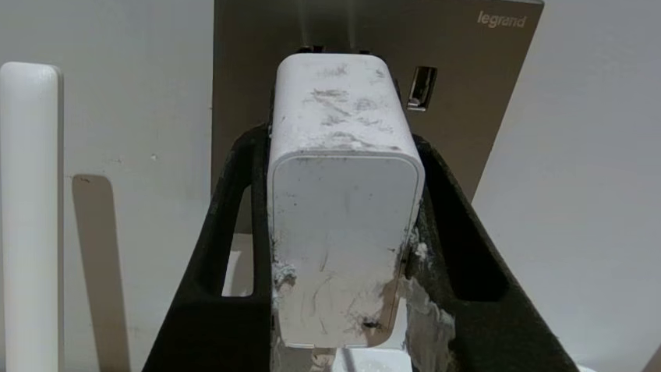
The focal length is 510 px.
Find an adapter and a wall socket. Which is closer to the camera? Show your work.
Adapter: pixel (344, 207), depth ≈ 10.1 cm
Wall socket: pixel (474, 83), depth ≈ 14.7 cm
Comparison: 10.1 < 14.7
Closer to the camera: adapter
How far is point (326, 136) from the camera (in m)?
0.098
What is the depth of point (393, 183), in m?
0.098
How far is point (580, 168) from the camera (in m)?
0.170
